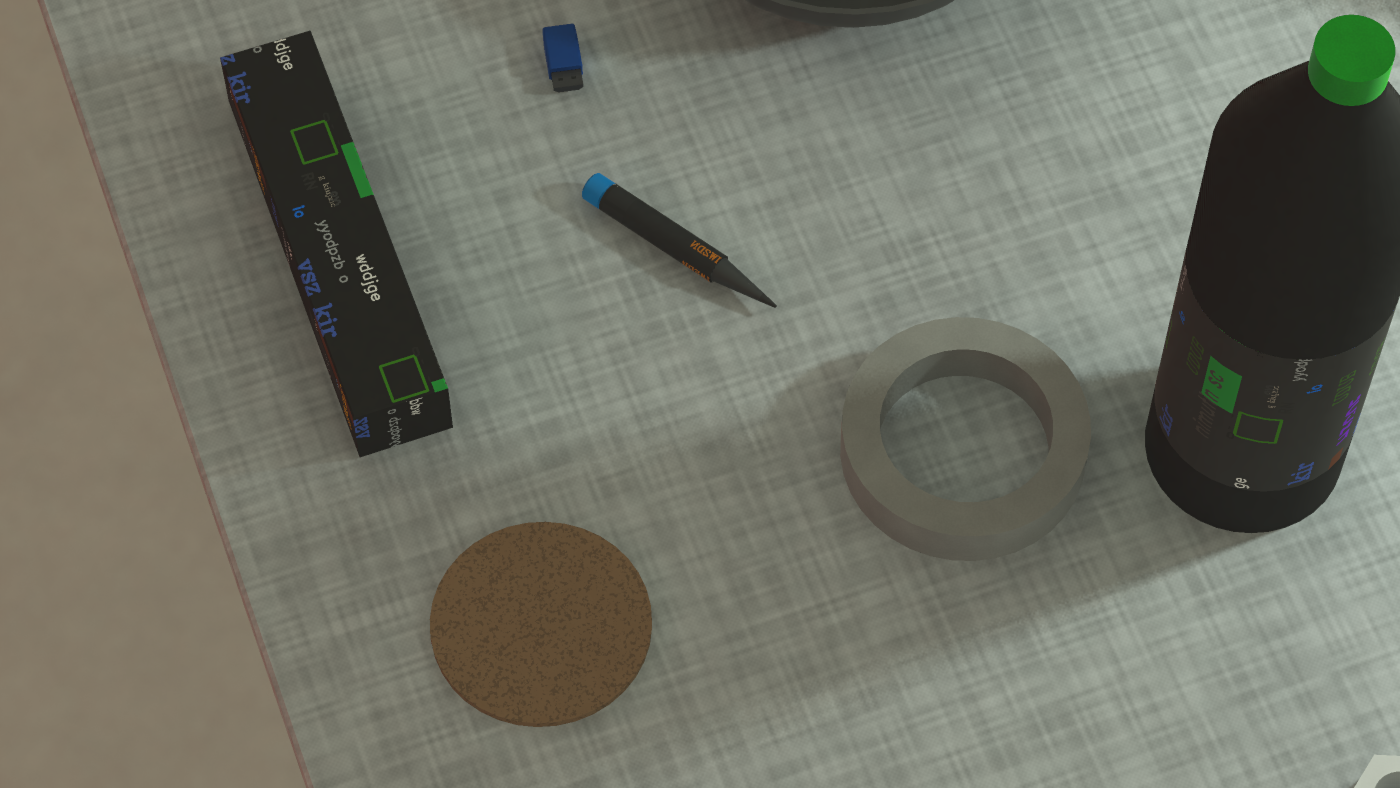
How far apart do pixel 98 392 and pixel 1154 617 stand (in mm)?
1241

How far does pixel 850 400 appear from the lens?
63.16 inches

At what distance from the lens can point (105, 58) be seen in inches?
67.71

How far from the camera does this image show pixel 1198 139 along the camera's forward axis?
1699 millimetres

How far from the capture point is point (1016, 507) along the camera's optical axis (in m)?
1.579

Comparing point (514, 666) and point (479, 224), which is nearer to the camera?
point (514, 666)

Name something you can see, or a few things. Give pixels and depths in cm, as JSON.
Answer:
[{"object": "coaster", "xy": [540, 624], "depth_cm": 157.4}]

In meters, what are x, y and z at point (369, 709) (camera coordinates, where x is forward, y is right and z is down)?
(1.559, -0.141, 0.134)

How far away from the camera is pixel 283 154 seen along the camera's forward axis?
5.411 feet

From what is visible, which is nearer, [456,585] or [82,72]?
[456,585]

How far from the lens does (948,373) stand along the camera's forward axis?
1.635 metres

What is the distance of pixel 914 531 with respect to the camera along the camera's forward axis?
1.580 meters

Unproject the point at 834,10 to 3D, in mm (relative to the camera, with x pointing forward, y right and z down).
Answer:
(1657, 61, -174)

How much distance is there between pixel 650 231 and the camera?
1660 mm

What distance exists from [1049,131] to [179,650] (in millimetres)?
1039

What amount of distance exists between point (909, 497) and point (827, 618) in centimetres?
6.3

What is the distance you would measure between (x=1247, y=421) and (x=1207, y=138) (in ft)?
0.740

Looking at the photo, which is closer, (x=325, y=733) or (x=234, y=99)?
(x=325, y=733)
